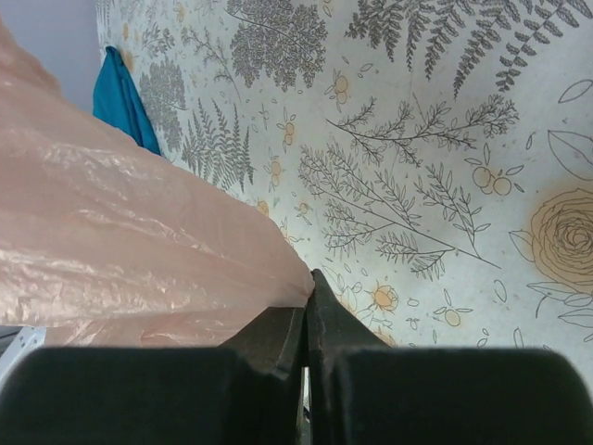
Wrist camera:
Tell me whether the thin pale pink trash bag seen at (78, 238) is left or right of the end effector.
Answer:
Should be left.
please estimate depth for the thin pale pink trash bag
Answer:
I'd say 135 mm.
